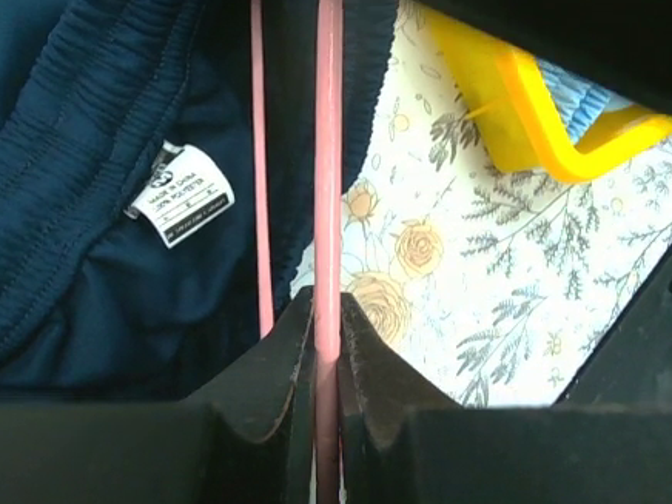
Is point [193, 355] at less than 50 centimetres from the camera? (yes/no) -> yes
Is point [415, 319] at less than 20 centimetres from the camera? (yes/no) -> no
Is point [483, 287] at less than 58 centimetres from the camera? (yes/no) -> yes
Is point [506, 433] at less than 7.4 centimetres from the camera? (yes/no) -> yes
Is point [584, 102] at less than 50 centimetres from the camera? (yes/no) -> yes
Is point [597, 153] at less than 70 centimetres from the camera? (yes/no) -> yes
